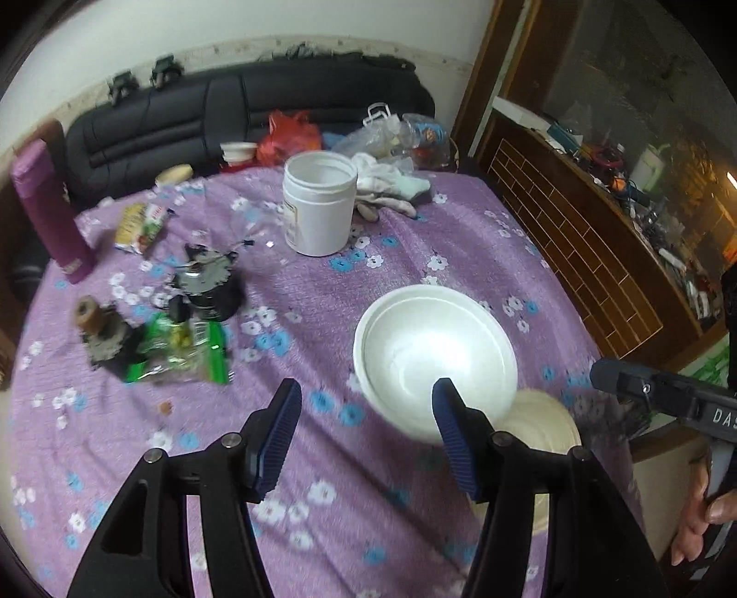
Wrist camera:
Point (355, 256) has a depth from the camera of 34.9 cm.
